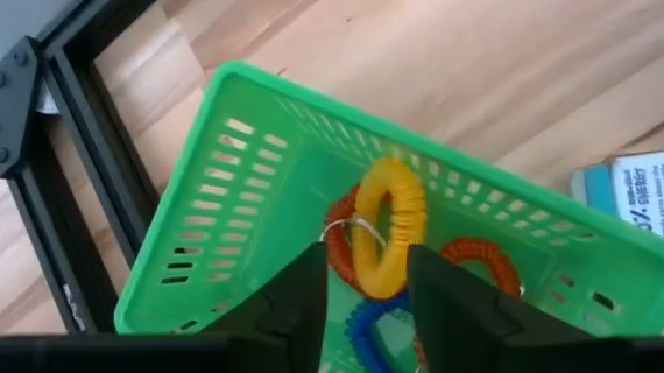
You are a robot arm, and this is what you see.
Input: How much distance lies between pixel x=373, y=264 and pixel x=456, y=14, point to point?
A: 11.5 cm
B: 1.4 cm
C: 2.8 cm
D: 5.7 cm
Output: A
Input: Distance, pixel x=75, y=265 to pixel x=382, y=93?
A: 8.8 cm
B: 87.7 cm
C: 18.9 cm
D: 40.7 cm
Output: C
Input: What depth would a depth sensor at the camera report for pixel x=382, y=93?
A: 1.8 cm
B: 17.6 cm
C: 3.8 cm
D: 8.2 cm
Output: B
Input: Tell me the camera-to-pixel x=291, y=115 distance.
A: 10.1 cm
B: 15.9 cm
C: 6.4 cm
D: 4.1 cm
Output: B
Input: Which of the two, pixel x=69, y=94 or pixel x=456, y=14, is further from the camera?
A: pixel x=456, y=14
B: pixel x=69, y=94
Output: B
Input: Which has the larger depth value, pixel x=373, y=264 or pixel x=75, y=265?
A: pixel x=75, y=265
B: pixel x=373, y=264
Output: A
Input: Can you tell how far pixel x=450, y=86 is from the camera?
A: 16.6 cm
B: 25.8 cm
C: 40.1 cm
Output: A
